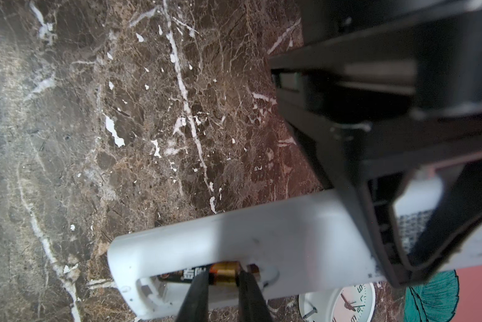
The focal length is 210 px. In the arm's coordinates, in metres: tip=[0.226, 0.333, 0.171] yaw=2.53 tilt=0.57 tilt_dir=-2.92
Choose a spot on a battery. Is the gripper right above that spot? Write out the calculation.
Battery: pixel (216, 272)
Going straight down, the gripper lands at: (219, 285)
Error right in the image ≈ -0.004 m
Error up in the image ≈ 0.009 m
Image right, in the arm's axes = (cos(yaw), sin(yaw)) = (cos(2.53), sin(2.53)) = (-0.819, 0.574)
Image up, in the arm's axes = (-sin(yaw), cos(yaw)) = (-0.574, -0.819)
Move = error right × image right + error up × image up = -0.004 × (-0.819, 0.574) + 0.009 × (-0.574, -0.819) = (-0.002, -0.010) m
Goal = tip + move = (0.226, 0.333) + (-0.002, -0.010) = (0.224, 0.323) m
Distance to move = √((-0.002)² + (-0.010)²) = 0.010 m
Lined up (within 0.02 m)? 0.010 < 0.02, so yes
